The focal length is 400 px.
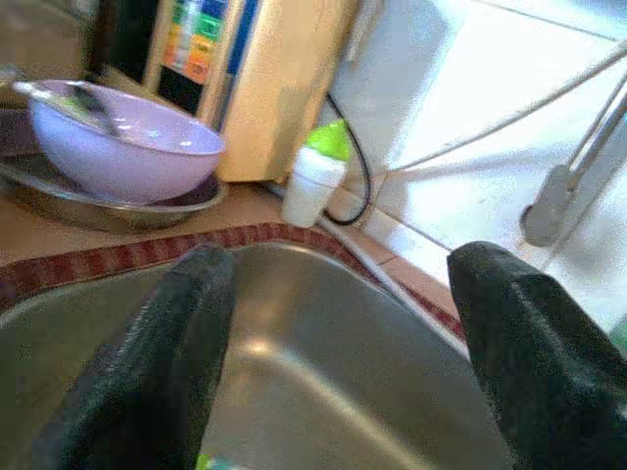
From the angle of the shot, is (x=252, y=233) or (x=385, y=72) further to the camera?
(x=385, y=72)

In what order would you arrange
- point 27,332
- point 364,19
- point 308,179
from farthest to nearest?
1. point 364,19
2. point 308,179
3. point 27,332

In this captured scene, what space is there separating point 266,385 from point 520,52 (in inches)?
16.51

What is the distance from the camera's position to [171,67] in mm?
386

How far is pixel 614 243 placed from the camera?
0.36m

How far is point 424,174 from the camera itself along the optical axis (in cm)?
43.9

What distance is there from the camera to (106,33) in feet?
1.41

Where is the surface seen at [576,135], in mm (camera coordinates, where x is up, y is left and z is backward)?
(88, -242, -359)

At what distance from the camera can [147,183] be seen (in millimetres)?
282

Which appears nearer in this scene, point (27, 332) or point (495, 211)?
point (27, 332)

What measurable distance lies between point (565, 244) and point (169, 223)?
36.0 cm

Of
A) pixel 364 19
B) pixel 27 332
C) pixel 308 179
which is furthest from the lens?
pixel 364 19

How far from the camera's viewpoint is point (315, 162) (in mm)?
384

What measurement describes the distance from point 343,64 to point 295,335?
323 mm

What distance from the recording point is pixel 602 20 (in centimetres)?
34.5

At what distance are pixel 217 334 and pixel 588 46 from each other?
423mm

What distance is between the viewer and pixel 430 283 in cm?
42.8

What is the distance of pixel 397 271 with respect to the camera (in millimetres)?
423

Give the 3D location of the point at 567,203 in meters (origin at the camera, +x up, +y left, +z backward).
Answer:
(0.023, -0.207, -0.318)

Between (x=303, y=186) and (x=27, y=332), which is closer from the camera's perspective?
(x=27, y=332)

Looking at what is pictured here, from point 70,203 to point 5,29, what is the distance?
0.697ft

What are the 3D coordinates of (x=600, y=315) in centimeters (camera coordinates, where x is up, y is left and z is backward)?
(-8.0, -27.1, -36.9)

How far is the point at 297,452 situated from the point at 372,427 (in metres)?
0.08
